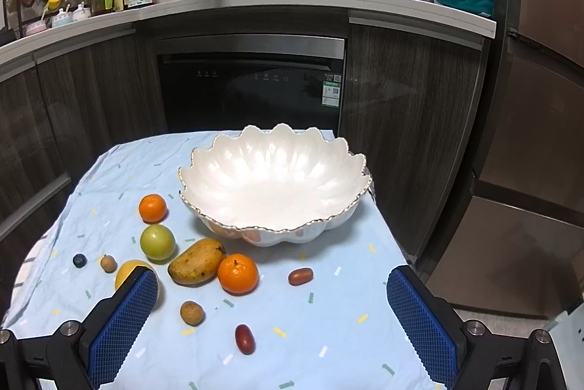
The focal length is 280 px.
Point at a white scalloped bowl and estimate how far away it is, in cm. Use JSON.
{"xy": [261, 187], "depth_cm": 47.5}
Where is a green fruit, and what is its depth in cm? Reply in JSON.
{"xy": [157, 239], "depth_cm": 33.3}
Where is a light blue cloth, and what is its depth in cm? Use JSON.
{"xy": [334, 362], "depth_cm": 23.5}
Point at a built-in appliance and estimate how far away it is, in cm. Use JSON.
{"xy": [228, 80], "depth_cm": 74.3}
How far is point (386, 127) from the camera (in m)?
0.641
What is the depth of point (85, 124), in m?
0.655
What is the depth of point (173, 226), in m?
0.407
